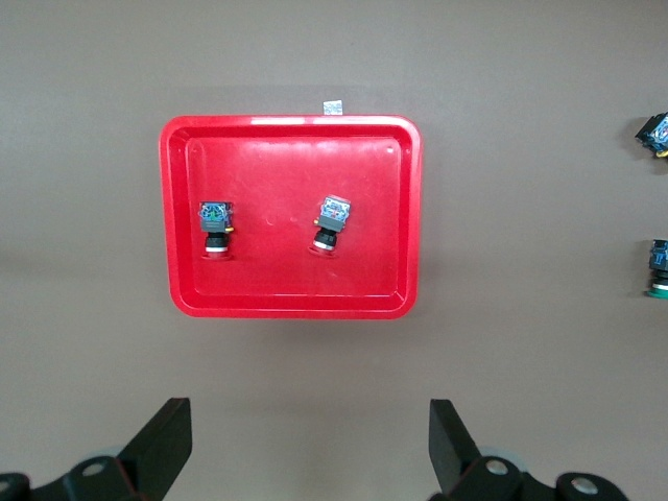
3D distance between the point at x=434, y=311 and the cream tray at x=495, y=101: Not in view
red tray (x, y): x=293, y=168
